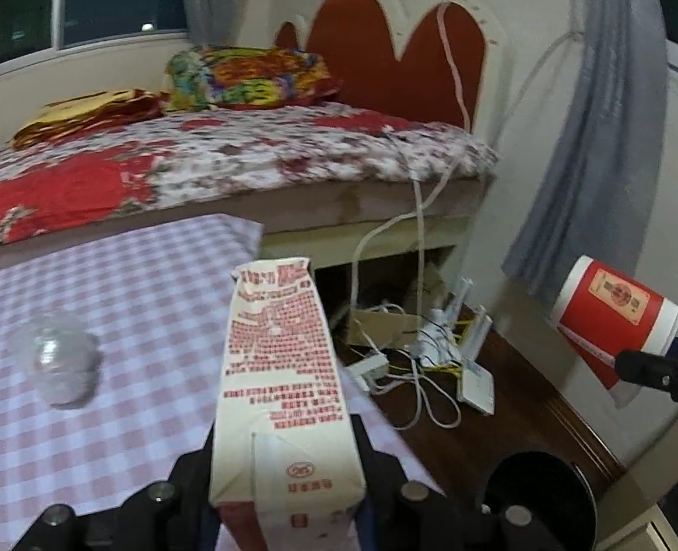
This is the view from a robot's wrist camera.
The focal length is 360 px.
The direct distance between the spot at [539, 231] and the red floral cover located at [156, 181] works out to 72 centimetres.
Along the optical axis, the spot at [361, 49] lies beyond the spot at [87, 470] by 97 centimetres.
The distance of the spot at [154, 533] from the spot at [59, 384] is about 22 centimetres.
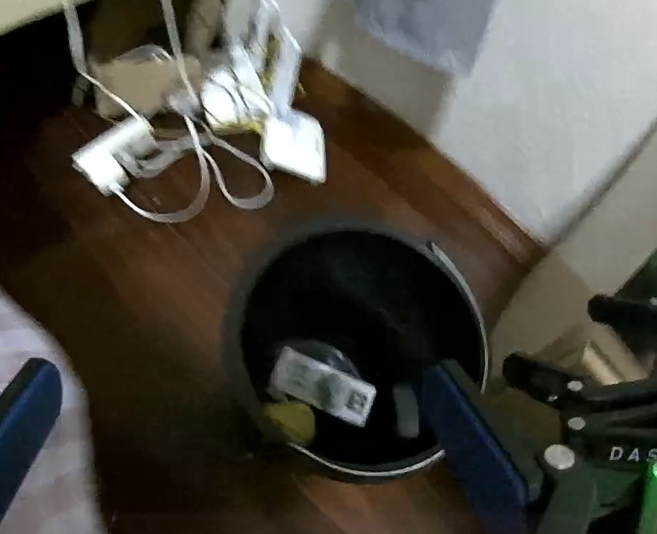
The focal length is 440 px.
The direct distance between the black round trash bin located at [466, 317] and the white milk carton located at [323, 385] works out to 21 centimetres.
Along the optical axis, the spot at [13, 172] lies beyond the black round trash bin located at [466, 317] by 18 centimetres.
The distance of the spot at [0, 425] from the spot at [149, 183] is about 66 centimetres.
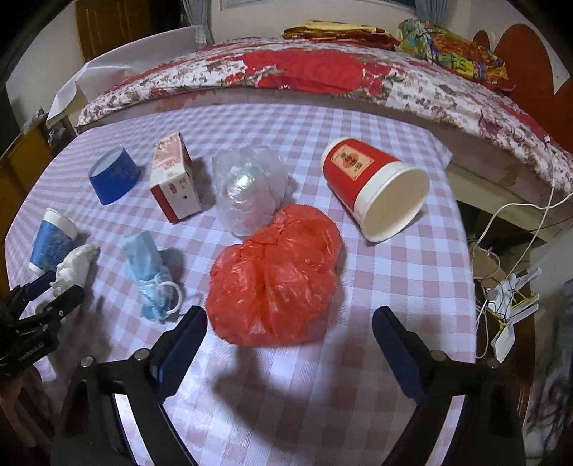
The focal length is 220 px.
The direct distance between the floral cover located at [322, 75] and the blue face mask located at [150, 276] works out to 41 centimetres.
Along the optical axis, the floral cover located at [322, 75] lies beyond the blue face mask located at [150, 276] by 17 centimetres.
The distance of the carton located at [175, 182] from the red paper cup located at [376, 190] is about 16 centimetres.
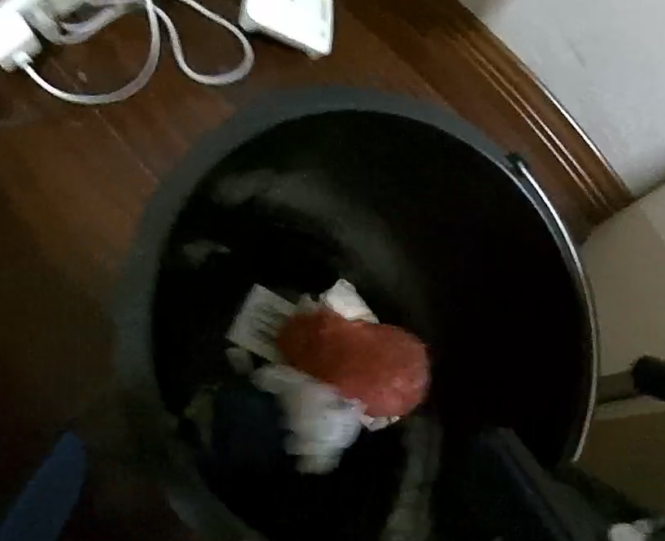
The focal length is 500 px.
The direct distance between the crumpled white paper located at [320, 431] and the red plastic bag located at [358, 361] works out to 5 centimetres.
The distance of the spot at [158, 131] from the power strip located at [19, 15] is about 22 centimetres.
